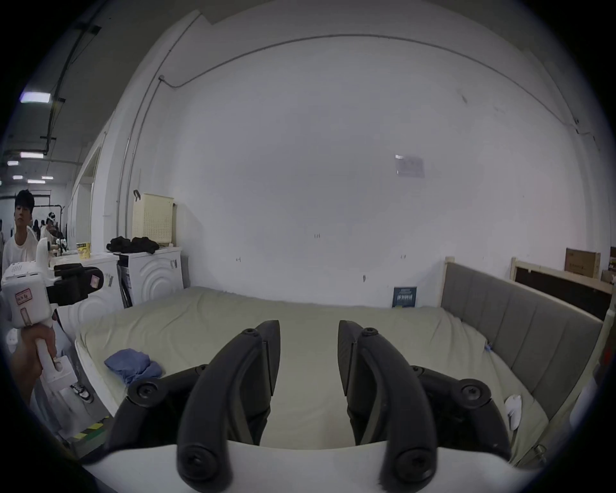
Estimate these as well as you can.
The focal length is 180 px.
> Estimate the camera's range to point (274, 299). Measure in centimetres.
137.1 cm
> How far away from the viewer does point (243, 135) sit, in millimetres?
1352 mm
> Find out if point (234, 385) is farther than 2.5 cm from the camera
yes
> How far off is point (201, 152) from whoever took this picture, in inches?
57.6 in
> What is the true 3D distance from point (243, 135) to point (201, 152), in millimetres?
504 mm
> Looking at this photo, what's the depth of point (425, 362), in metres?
0.510 m
